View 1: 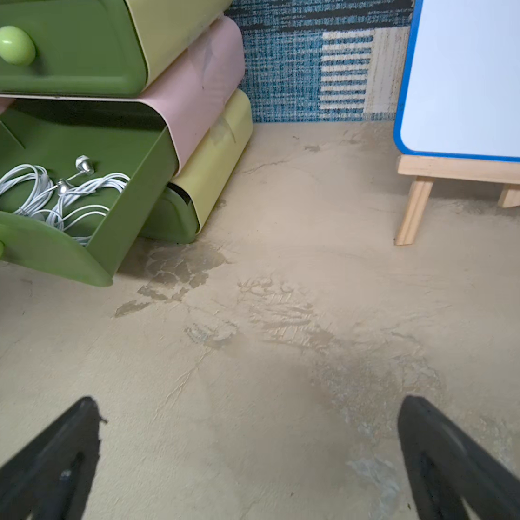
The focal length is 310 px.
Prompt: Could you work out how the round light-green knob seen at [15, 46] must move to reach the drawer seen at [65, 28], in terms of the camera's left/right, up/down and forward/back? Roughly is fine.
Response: 4 centimetres right, then 1 centimetre up, then 1 centimetre back.

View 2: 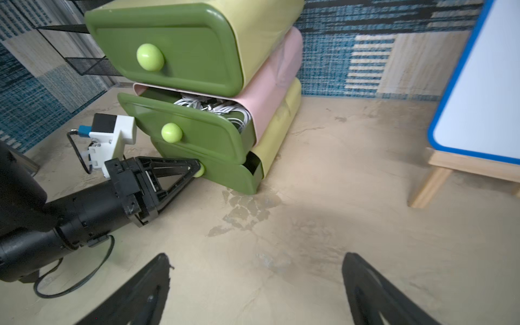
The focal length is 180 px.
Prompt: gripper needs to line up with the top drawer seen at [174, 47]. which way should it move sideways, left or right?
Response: Left.

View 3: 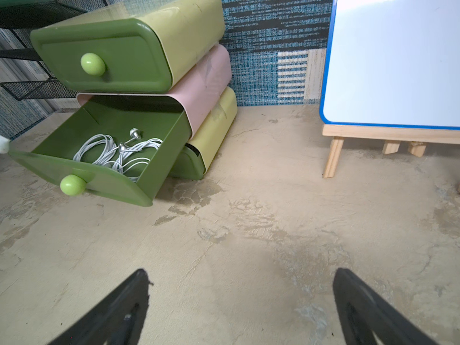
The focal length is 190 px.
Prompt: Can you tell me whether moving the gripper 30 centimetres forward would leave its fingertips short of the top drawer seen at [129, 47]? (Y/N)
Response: N.

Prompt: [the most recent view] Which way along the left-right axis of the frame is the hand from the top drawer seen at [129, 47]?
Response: Right.

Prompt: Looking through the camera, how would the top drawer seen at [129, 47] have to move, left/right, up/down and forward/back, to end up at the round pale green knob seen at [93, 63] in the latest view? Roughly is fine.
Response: 5 centimetres left, then 1 centimetre down, then 2 centimetres forward.

